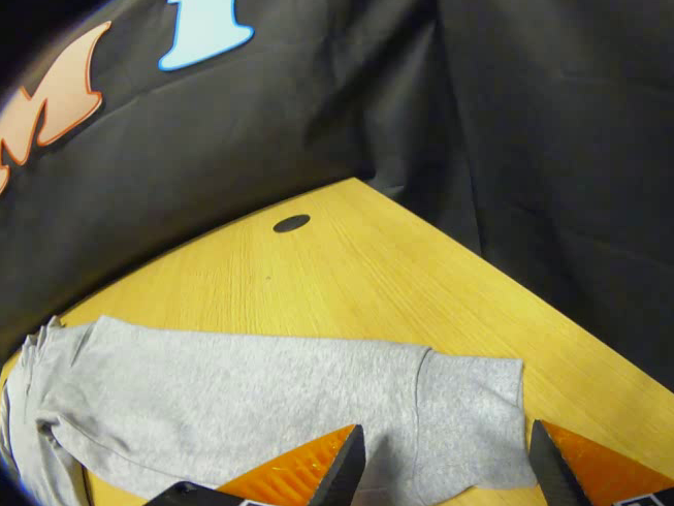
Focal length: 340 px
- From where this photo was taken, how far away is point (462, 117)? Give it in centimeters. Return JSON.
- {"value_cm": 68.0}
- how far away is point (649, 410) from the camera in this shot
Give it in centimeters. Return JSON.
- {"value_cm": 9.5}
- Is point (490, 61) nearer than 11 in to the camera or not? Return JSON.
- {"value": false}
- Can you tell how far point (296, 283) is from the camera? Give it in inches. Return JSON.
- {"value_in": 12.7}
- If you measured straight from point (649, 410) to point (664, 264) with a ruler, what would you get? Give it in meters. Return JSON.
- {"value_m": 0.466}
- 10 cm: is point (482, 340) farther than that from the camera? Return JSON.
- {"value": true}
